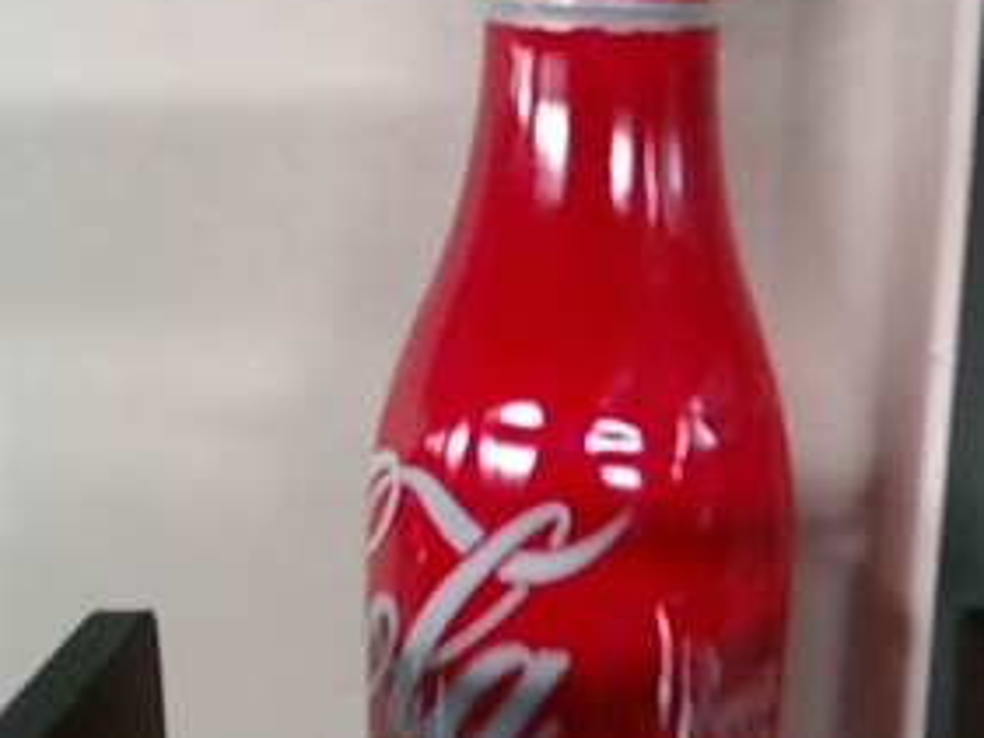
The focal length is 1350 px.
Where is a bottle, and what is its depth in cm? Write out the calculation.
Location: (579, 519)
Endpoints: (383, 417), (779, 417)
Apparent size = 779 - 383 = 396 px
Physical size ~ 4.9 cm
Distance from the camera = focal length * physical size / apparent size = 1350 * 4.9 / 396 = 16.7 cm
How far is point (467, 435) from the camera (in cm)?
15.5
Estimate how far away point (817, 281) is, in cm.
19.3
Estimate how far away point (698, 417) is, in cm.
15.7
